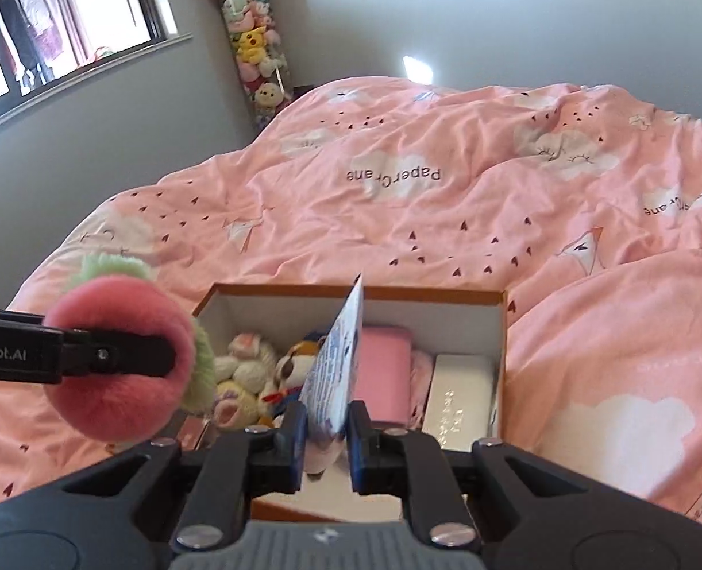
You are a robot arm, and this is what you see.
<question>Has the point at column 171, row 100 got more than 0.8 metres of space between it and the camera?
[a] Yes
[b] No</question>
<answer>a</answer>
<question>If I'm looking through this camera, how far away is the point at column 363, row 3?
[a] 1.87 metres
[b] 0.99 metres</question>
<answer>a</answer>
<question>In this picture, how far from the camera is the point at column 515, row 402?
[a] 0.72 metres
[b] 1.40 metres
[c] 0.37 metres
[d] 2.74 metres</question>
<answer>c</answer>
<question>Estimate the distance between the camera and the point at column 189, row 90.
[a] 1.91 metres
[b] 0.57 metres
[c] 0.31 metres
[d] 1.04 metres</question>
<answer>a</answer>
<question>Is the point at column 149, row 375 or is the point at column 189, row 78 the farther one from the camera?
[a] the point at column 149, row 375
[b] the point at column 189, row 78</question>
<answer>b</answer>
